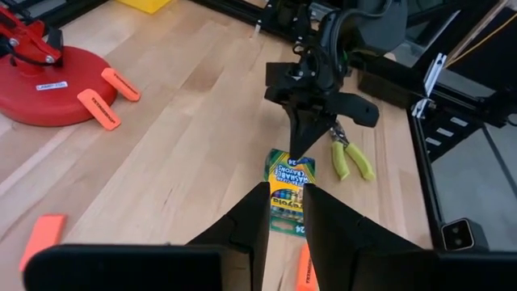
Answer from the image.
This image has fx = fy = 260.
The orange eraser near 89,97, left or right of the fingertips, and how much?
1. right: 24.0 cm
2. left: 24.0 cm
2
For alignment with the box near 287,172, is a rightward move of the end effector required?
1. Yes
2. No
1
